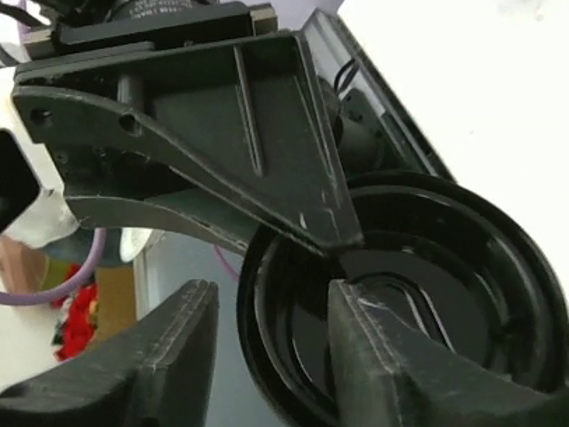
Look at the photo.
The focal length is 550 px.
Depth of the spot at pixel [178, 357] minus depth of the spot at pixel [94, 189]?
About -122 mm
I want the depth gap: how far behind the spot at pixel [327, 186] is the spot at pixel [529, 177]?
About 259 mm
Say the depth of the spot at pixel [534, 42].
About 451 mm
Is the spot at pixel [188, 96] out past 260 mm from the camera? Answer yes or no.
No
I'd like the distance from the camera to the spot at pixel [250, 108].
About 179 mm
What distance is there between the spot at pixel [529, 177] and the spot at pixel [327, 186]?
About 313 mm
